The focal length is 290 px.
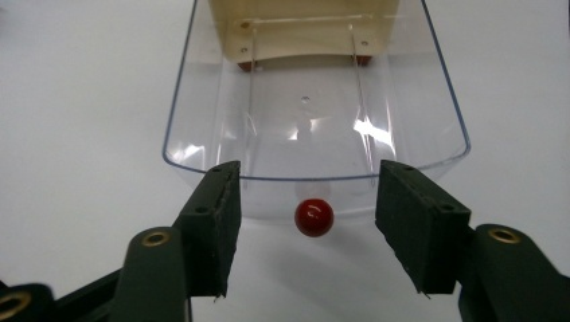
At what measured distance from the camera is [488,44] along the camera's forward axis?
0.249 metres

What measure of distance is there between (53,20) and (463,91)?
40.5 centimetres

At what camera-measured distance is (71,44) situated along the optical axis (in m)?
0.282

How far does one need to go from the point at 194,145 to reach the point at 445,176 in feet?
0.537

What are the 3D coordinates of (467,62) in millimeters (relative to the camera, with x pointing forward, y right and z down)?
(238, 150, -81)

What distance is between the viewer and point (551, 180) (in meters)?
0.174

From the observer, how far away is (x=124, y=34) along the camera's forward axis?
0.943ft

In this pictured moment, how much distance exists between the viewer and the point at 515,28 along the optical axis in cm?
26.1

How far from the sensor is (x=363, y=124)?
205 millimetres

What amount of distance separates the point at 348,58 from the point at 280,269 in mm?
180

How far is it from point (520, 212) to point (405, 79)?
12.0 centimetres

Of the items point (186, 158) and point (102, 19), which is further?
point (102, 19)

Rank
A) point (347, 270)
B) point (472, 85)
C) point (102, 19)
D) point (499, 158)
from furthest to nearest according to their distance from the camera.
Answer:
point (102, 19)
point (472, 85)
point (499, 158)
point (347, 270)

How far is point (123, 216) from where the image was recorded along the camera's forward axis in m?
0.173

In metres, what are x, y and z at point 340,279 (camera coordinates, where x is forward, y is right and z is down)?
(0.147, 0.028, 0.060)

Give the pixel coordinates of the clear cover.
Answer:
(309,114)

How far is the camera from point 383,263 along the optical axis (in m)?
0.151

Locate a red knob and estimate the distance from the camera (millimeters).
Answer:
(313, 216), 110 millimeters

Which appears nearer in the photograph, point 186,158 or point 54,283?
point 54,283
